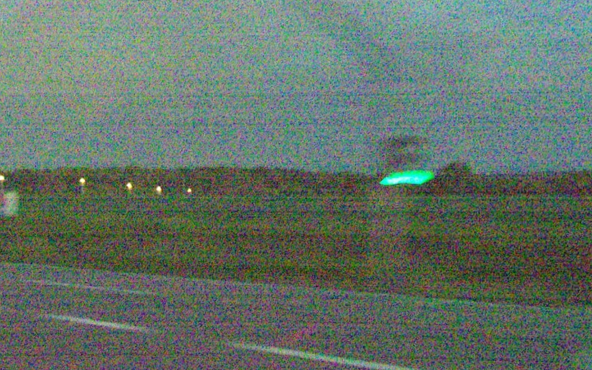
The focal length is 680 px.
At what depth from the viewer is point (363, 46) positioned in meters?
15.3

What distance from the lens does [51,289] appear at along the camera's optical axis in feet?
41.4

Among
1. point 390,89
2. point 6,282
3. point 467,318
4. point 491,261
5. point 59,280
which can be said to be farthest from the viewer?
point 491,261

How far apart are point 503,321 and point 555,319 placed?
1.10 metres

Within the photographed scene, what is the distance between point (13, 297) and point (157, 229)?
13.7m

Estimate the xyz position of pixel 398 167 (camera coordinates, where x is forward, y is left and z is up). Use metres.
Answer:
(16.20, -2.22, 0.39)

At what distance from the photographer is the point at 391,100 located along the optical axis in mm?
16406

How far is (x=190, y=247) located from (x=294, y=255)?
363 cm

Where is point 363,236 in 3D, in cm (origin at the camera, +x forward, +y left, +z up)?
(2048, -185, -147)

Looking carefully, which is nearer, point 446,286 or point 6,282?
point 6,282

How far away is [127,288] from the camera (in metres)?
13.7

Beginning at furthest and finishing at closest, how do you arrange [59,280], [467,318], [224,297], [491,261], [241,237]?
1. [241,237]
2. [491,261]
3. [59,280]
4. [224,297]
5. [467,318]

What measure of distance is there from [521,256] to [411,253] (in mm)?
2595

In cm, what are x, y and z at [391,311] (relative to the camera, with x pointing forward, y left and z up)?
(1164, -150, -200)

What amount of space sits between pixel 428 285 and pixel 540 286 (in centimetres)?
211

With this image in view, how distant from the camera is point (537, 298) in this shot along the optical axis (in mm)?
14798

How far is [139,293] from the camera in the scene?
12.4m

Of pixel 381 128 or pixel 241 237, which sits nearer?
pixel 381 128

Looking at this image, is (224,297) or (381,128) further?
(381,128)

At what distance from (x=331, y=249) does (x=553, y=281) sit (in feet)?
19.0

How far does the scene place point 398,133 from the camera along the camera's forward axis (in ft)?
53.0

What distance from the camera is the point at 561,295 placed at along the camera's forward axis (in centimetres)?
1469

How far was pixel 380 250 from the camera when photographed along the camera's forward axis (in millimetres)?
16234
